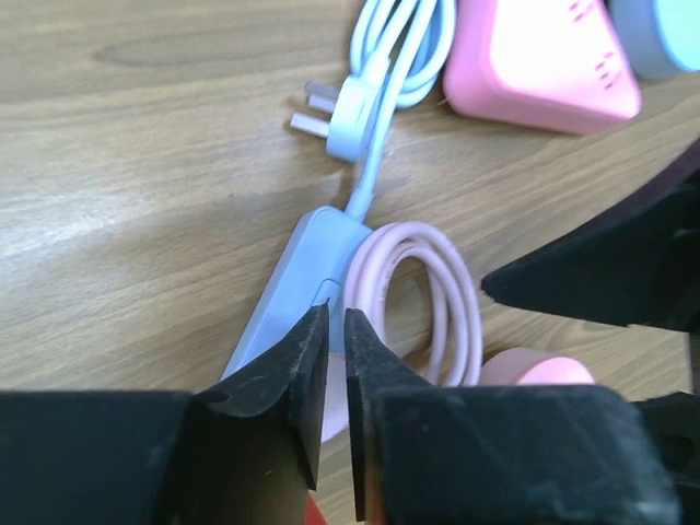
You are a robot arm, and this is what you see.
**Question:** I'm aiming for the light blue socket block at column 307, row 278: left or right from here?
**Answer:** Left.

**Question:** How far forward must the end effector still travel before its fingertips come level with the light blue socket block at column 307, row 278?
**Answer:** 32 mm.

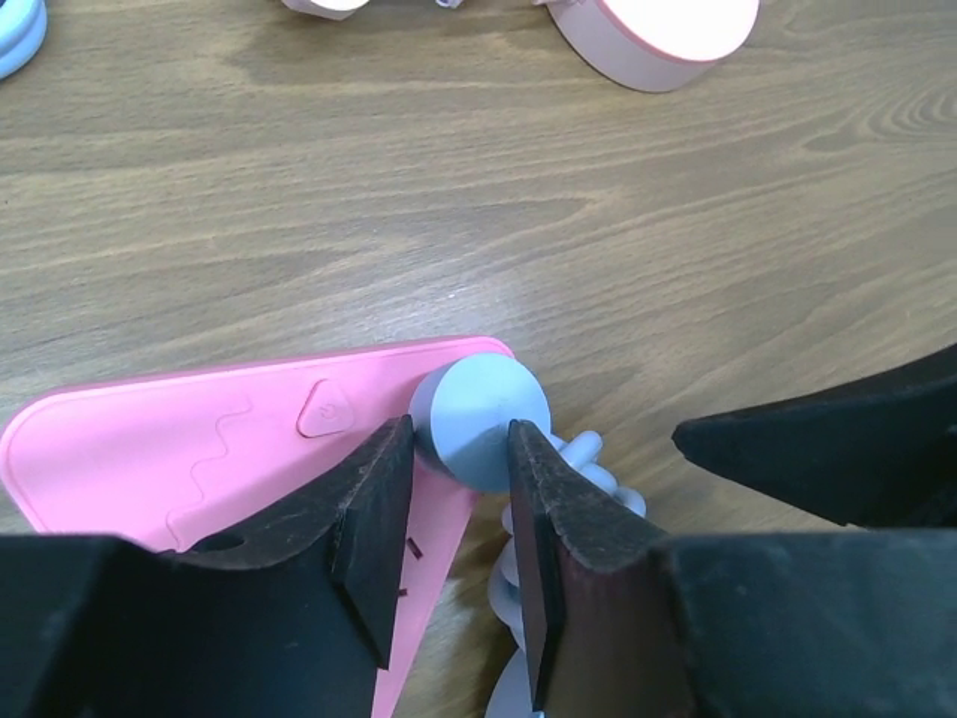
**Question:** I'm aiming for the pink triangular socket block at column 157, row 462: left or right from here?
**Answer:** Left.

